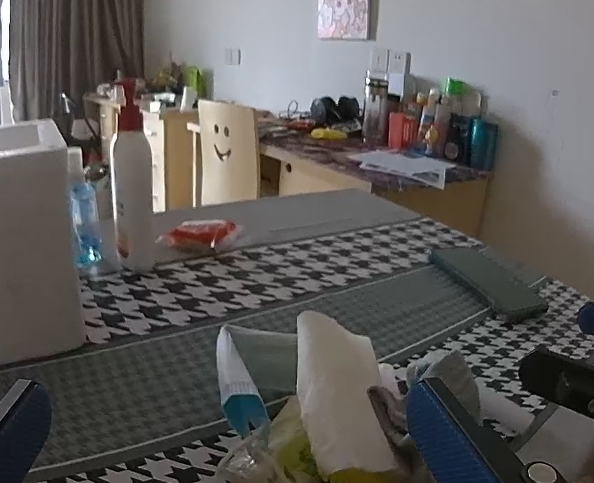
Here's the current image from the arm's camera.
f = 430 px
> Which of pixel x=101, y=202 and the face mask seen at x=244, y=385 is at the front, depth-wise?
face mask seen at x=244, y=385
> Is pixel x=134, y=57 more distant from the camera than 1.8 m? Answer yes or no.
Yes.
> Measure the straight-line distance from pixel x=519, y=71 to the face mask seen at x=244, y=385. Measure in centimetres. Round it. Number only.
127
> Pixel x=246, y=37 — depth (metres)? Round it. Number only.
2.16
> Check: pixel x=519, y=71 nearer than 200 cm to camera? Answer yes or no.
Yes.
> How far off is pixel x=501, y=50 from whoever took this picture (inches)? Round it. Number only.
44
